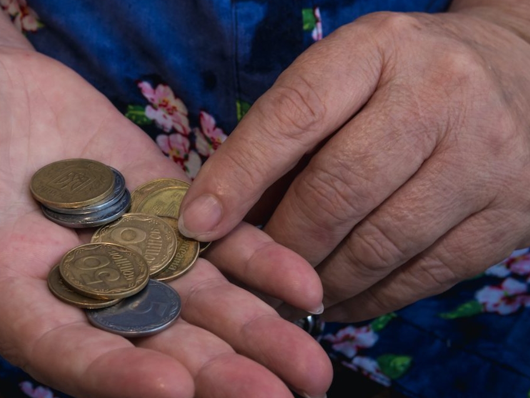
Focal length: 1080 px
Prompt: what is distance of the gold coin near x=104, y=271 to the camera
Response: approx. 0.28m

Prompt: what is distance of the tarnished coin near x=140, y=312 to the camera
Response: approx. 0.27m

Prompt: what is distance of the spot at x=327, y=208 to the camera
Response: approx. 0.28m

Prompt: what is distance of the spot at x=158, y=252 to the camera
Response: approx. 0.29m

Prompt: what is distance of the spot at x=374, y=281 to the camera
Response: approx. 0.30m

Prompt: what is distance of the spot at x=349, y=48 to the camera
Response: approx. 0.28m

